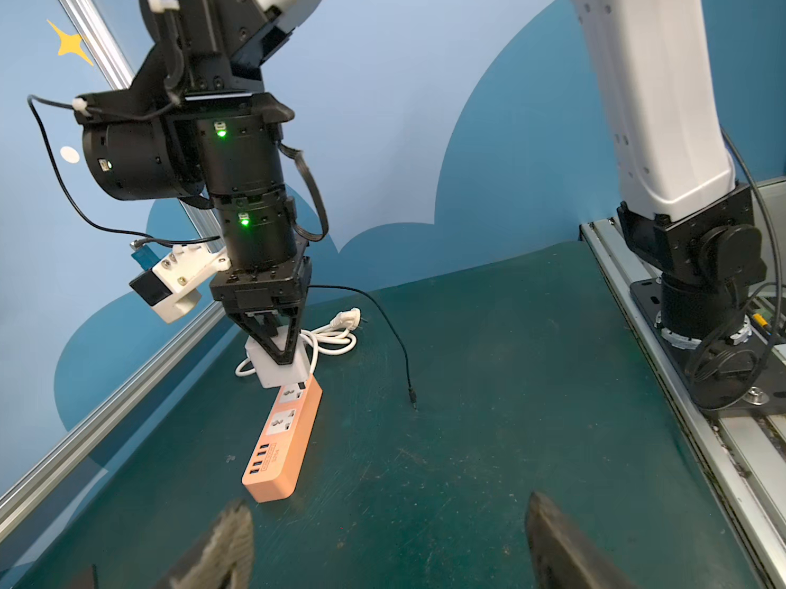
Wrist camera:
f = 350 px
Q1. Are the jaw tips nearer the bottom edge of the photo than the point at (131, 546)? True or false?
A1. False.

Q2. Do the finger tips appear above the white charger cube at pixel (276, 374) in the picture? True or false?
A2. False.

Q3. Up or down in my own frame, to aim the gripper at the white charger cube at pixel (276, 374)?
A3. To aim directly at the white charger cube at pixel (276, 374), the end effector must shift, in its own frame, down.

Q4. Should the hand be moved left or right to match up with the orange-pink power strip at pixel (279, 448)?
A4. The answer is left.

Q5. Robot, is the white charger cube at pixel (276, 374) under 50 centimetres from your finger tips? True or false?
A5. true

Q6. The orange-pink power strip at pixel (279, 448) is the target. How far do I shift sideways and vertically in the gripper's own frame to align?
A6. Shift 11.7 centimetres to the left and 22.4 centimetres down.

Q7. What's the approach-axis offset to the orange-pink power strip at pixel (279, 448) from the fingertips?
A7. 21.3 centimetres in the pointing direction.

